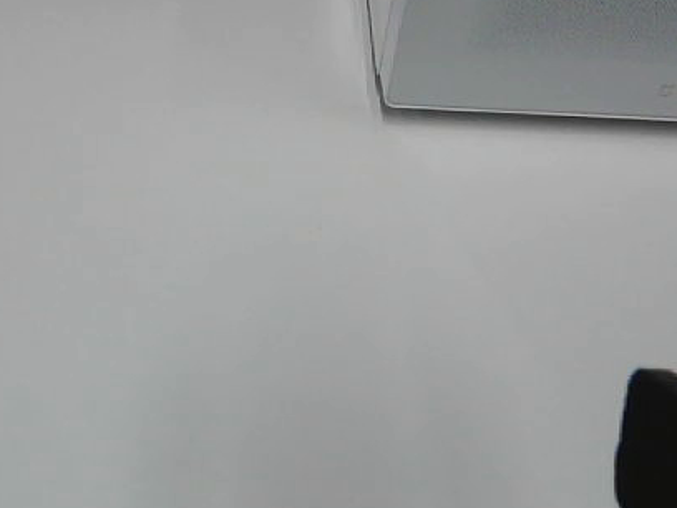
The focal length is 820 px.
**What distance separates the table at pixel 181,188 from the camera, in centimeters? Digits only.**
46.9

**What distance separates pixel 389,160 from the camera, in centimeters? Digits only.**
50.4

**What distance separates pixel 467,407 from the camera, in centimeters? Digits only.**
39.7

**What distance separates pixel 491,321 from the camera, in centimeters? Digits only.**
43.3

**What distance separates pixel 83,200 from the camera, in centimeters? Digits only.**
45.4

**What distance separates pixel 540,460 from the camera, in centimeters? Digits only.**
38.4

